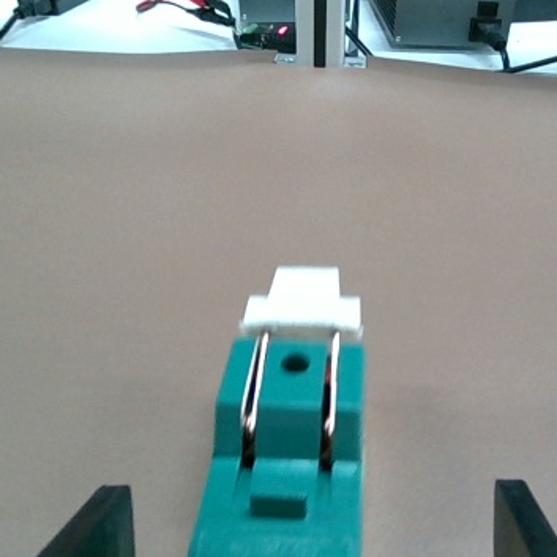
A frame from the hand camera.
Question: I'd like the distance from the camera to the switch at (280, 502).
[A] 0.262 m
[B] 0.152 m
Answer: [B]

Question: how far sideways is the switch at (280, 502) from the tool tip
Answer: Left 0.008 m.

